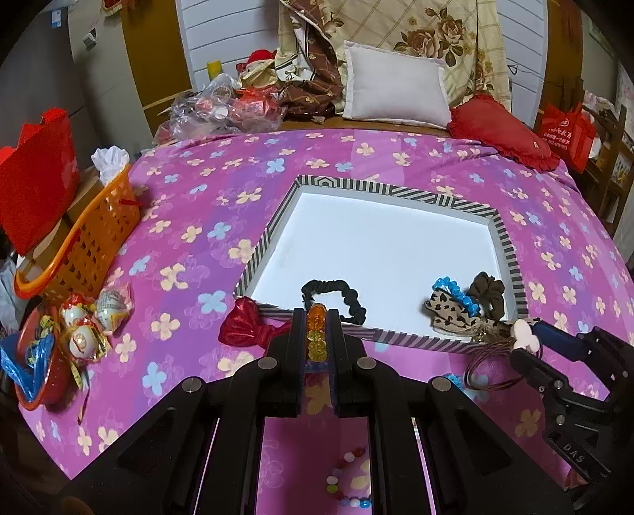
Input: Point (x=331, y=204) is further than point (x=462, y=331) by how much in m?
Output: 0.156 m.
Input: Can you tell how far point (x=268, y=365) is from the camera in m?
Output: 0.072 m.
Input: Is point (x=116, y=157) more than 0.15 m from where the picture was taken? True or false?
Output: True.
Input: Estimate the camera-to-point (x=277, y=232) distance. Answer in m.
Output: 0.326 m.
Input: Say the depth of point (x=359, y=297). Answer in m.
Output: 0.270 m.
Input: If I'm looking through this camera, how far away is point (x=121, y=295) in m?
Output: 0.271 m.
